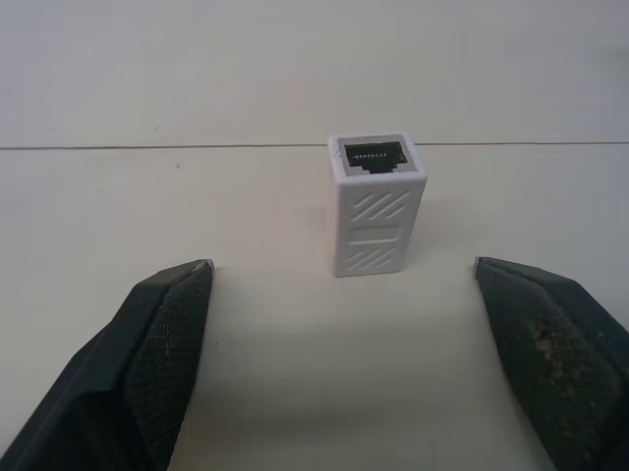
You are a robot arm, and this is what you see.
Prompt: need distance pixel column 551, row 313 to pixel column 527, row 330
Give it in centimeters. Number only.
Response: 0.8

Prompt: Compute the depth of pixel column 498, row 382 in camera coordinates. Give it in centimeters. Number only.
Response: 8.7

Prompt: Estimate depth: pixel column 241, row 252. Give it in centimeters. Number only.
Response: 10.9

Prompt: What distance is pixel column 503, row 382 from the camera at in centimeters? Number only.
Response: 8.7

